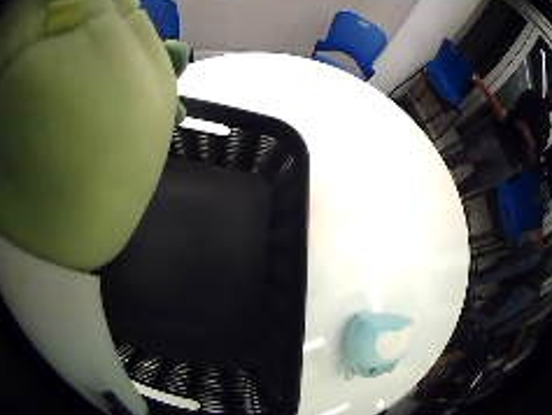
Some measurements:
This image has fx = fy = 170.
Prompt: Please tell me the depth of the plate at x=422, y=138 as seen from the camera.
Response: Not in the image

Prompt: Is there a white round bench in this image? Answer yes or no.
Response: Yes

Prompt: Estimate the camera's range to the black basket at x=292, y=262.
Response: 6.8 in

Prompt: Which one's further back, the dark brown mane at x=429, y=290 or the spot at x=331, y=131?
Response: Not visible

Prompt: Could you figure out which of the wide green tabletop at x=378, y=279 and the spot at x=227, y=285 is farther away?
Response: Not in frame

